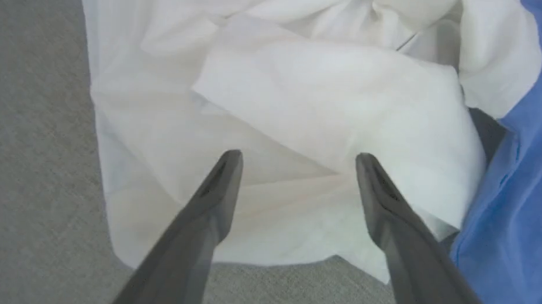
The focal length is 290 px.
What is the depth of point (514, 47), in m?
0.11
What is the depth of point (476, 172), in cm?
13.1
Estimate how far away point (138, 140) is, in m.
0.12
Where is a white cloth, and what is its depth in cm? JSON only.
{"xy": [284, 35], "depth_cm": 12.3}
